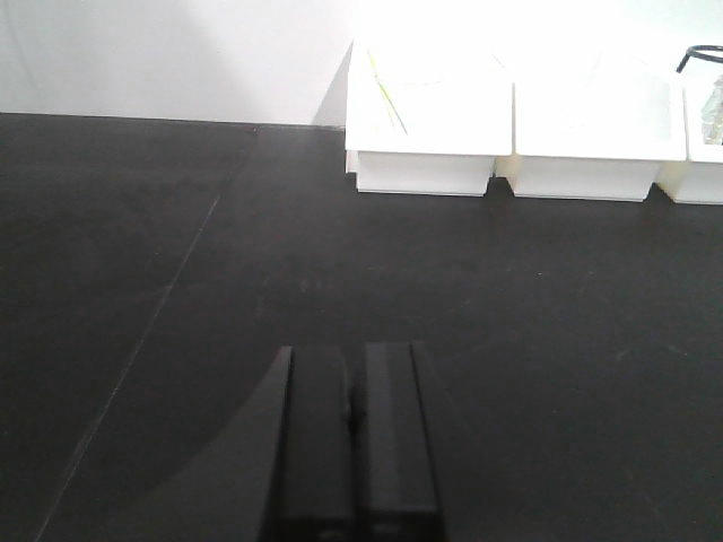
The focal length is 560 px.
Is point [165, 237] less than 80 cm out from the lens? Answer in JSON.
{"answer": true}
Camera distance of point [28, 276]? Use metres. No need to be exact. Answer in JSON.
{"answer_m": 0.42}
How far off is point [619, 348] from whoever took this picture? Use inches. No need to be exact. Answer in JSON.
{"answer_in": 14}
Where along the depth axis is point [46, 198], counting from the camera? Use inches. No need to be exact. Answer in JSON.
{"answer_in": 21}
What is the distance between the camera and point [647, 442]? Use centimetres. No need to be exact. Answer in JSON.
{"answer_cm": 30}
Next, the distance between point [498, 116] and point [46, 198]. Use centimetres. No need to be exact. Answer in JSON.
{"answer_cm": 43}
